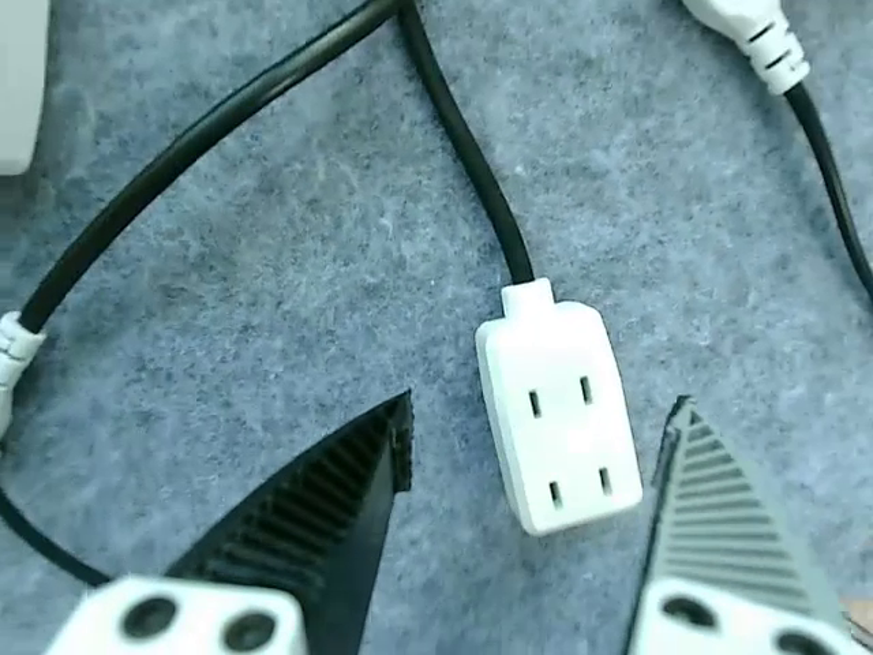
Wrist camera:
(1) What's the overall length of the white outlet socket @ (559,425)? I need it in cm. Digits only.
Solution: 5.9
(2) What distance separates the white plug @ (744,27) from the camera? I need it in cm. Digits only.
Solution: 14.3
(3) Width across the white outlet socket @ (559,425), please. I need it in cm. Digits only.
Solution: 3.3
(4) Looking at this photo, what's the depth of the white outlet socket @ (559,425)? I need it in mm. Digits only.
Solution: 144
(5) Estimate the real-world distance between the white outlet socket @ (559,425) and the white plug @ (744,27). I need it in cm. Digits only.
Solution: 10.1
